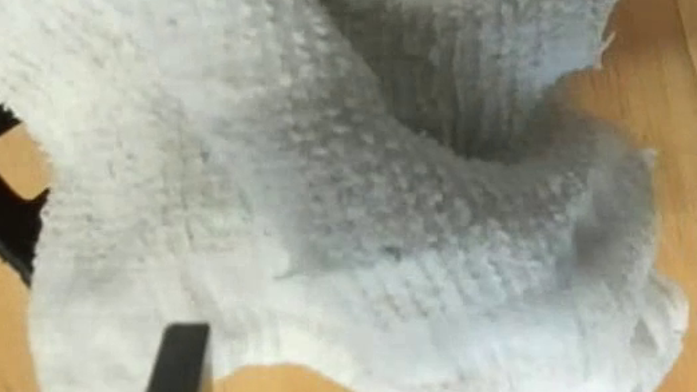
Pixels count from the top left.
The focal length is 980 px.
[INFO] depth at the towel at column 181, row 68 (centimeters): 20
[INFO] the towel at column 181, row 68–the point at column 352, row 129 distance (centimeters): 4
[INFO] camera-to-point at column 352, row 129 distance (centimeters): 19
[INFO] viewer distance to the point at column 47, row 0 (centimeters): 20
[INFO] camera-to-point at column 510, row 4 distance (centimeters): 21
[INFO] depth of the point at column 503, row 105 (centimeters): 21
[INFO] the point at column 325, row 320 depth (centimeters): 20
